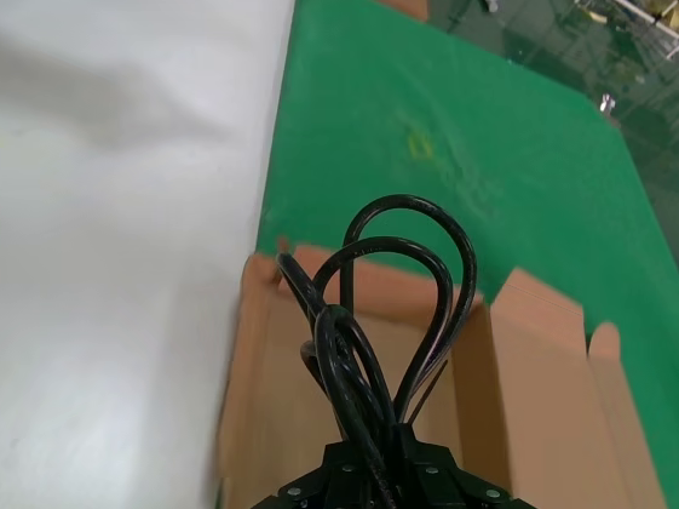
(1) checking depth order, pixel [126, 75] or the empty box @ [530, 423] nearer the camera?
Solution: The empty box @ [530, 423].
(2) depth from camera for pixel [166, 207]
Solution: 40.3 cm.
(3) Tell which is farther away: pixel [226, 421] or pixel [577, 34].
Solution: Pixel [577, 34].
(4) Less than 21 cm from the camera: is that where pixel [171, 120] is?
Solution: No.
(5) What is the direct line distance between pixel [171, 120] and the empty box @ [530, 423]?
Solution: 41.7 cm.
(6) Quick one: depth of pixel [15, 15]?
Solution: 45.1 cm.
